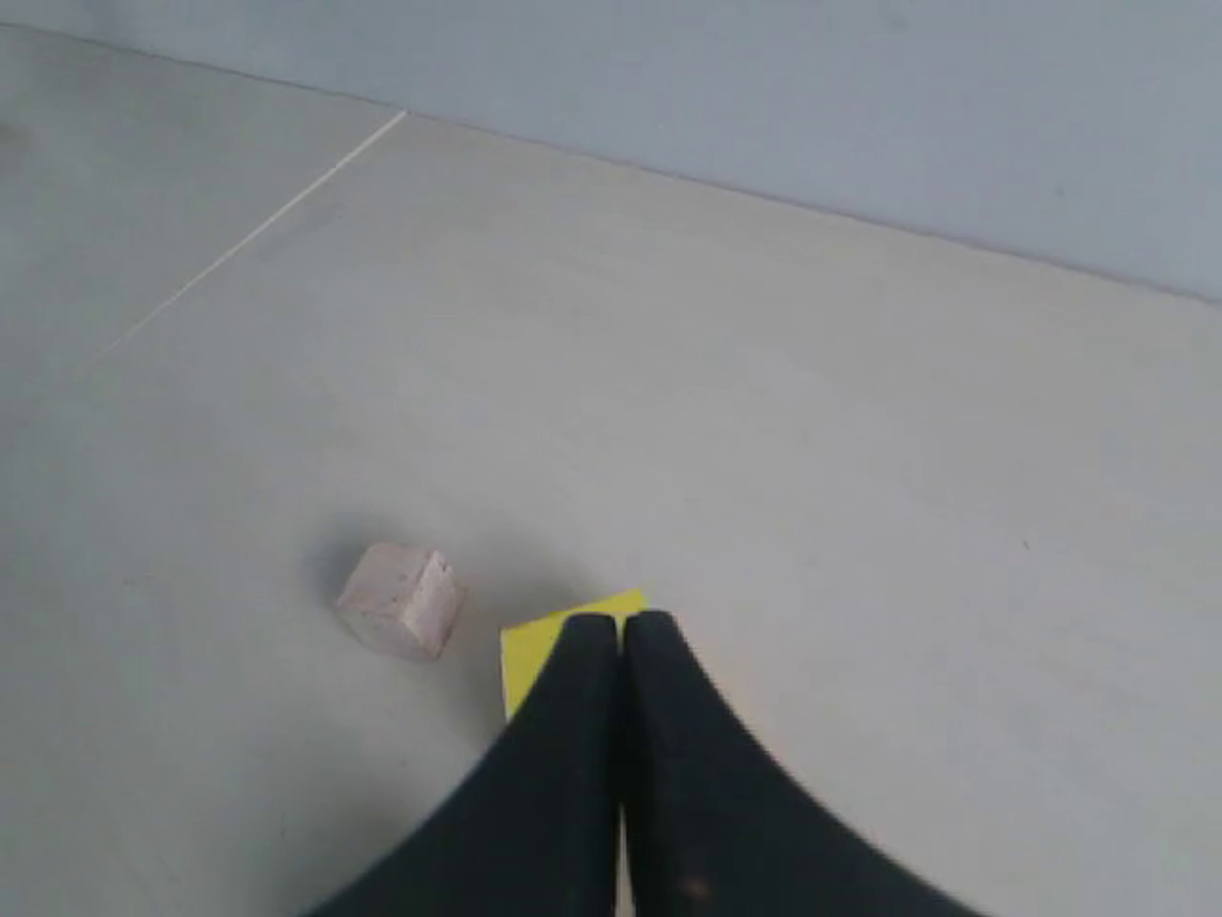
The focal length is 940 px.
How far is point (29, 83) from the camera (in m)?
1.40
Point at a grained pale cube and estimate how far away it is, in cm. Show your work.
Location: (401, 600)
Endpoints: (351, 575), (453, 623)
Size in pixels = sqrt((453 - 351)^2 + (623 - 575)^2) = 113 px
Real size ≈ 5.5 cm
Depth = focal length * real size / size in pixels = 940 * 5.5 / 113 = 45.8 cm
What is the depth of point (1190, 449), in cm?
41.2
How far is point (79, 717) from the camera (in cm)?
51.3
